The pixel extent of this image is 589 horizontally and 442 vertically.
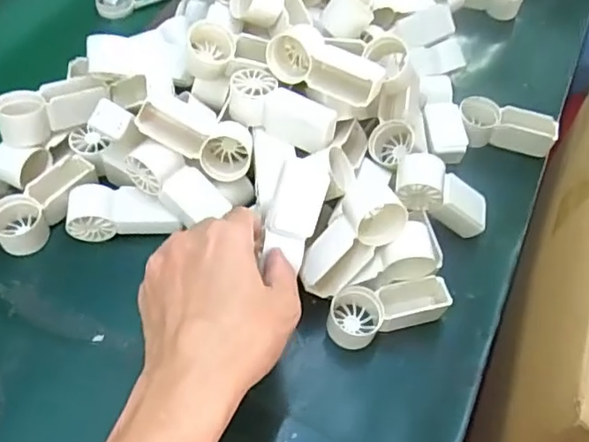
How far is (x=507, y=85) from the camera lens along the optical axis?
67.6 centimetres

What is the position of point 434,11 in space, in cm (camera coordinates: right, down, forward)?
(14.8, -22.1, 62.7)

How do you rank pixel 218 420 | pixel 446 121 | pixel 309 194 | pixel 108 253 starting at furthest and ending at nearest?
pixel 446 121 > pixel 108 253 > pixel 309 194 > pixel 218 420

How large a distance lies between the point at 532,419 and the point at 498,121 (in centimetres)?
29.6

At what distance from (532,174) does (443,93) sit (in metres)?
0.12

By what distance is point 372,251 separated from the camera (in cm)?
43.9

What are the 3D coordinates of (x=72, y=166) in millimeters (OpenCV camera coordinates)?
(-191, -47, 513)

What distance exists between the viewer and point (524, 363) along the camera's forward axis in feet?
1.50

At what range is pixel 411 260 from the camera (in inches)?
18.08

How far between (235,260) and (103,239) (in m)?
0.20

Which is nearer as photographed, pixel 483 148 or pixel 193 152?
pixel 193 152

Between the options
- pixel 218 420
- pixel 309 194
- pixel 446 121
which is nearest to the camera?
pixel 218 420

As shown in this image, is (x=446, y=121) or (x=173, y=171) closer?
(x=173, y=171)

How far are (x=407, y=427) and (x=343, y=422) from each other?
0.05 m

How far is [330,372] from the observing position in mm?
454

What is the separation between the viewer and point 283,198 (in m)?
0.44

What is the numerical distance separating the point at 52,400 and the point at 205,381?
0.19 meters

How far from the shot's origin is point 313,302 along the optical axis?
18.76 inches

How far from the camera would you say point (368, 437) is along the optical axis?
0.43m

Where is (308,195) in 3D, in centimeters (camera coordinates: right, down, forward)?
(1.0, -1.8, 43.5)

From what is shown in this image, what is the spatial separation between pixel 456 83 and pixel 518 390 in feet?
1.22

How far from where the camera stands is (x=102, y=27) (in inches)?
26.74

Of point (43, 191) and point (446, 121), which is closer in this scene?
point (43, 191)
